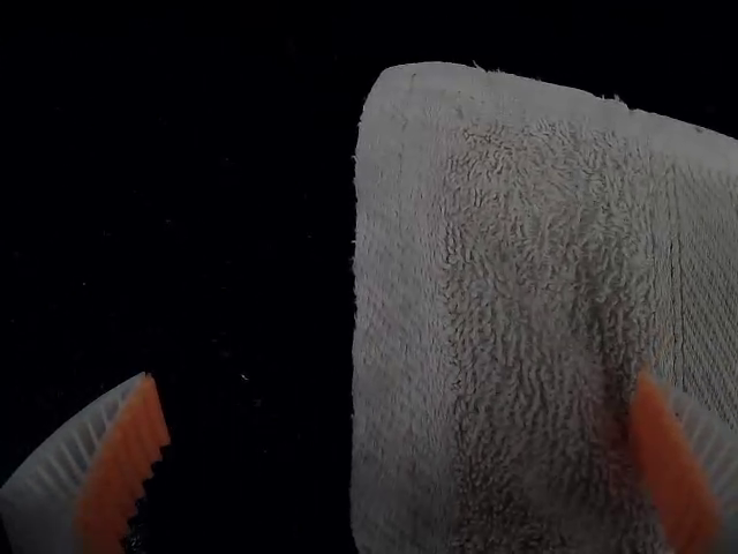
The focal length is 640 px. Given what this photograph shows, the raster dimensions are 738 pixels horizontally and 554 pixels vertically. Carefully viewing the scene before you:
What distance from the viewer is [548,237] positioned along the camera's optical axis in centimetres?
12.4

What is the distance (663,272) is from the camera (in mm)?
122

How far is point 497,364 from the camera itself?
0.387 feet

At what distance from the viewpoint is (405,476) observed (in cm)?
11.3

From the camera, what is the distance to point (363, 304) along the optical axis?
0.400 feet

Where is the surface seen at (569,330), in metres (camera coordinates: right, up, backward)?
(0.032, -0.008, -0.119)

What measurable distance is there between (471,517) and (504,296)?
0.141 feet

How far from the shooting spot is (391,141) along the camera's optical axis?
0.128 meters

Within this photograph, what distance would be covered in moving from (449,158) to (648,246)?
0.045 metres

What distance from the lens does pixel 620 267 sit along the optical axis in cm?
12.3

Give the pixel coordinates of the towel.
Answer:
(531, 290)

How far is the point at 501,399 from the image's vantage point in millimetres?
116

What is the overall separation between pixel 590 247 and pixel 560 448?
40 mm

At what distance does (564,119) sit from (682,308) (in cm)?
4.8

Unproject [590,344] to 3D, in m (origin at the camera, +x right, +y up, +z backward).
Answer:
(0.037, -0.011, -0.119)
